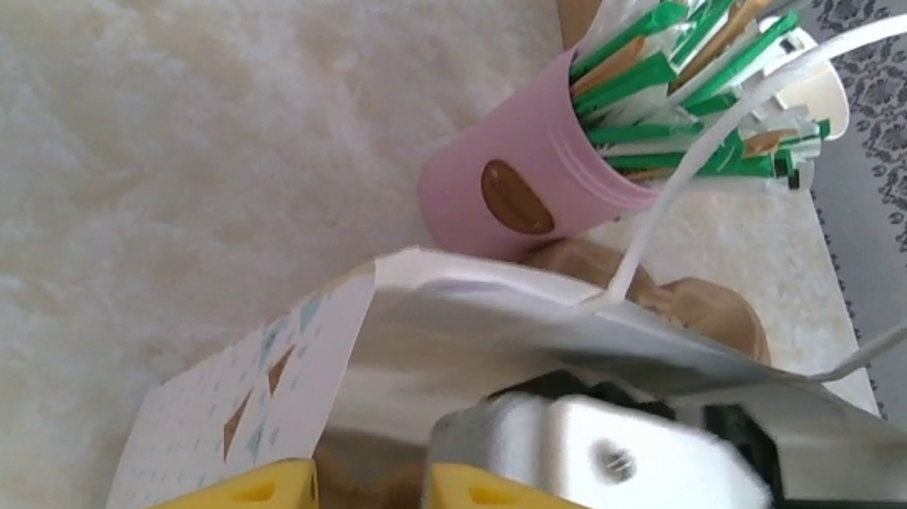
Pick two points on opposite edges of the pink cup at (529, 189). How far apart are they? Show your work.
True span ≈ 9.2 cm
Edges: (485, 116), (559, 238)
Apparent span = √((559 − 485)² + (238 − 116)²) = 143 px
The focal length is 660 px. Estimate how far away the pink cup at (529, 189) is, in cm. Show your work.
Depth = focal length × true span / apparent span = 660 × 9.2 / 143 = 42.5 cm
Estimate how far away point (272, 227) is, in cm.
42.1
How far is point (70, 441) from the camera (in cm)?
33.0
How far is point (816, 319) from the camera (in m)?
0.676
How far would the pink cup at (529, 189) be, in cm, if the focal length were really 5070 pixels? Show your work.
Depth = focal length × true span / apparent span = 5070 × 9.2 / 143 = 326.2 cm
